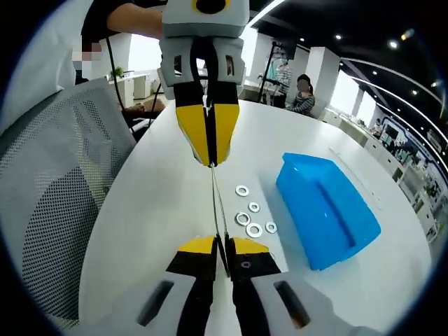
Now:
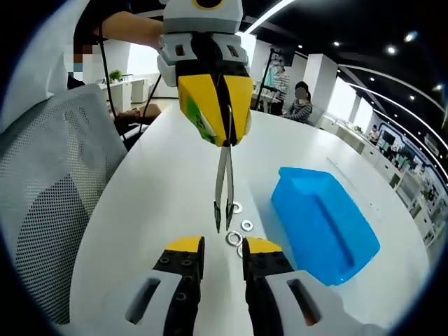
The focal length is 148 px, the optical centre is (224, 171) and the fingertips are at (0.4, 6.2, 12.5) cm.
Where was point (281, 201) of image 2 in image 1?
[285, 186]
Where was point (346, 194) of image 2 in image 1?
[348, 181]
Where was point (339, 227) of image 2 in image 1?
[341, 211]
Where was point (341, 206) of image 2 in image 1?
[342, 191]
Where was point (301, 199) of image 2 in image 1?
[304, 184]
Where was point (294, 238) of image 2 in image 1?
[298, 219]
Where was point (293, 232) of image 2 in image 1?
[297, 214]
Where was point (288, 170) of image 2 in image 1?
[292, 156]
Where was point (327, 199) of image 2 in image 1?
[330, 185]
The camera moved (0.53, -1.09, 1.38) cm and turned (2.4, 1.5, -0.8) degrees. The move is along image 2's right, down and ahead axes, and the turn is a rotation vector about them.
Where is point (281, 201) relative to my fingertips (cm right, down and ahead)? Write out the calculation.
In image 1: (285, 186)
Lens distortion: small
Without the rotation = (285, 186) rotated by (-2.4, -1.5, 0.8) degrees = (281, 193)
Shift in y = 193 - 201 = -8 px, too small to triangulate
Depth by eye: about 18.6 cm
Right of the camera: about 7.6 cm
Down from the camera: about 4.2 cm
From the fingertips = (right, down, depth) - fingertips = (7.6, 4.2, 18.6) - (0.4, 6.2, 12.5) = (7.2, -2.0, 6.1) cm
Between the fingers? no
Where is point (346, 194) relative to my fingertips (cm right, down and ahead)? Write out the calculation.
In image 1: (348, 181)
Lens distortion: too large to triangulate
Depth by eye: about 17.2 cm
Right of the camera: about 19.2 cm
Down from the camera: about 3.8 cm
From the fingertips = (right, down, depth) - fingertips = (19.2, 3.8, 17.2) - (0.4, 6.2, 12.5) = (18.8, -2.4, 4.7) cm
Between the fingers? no
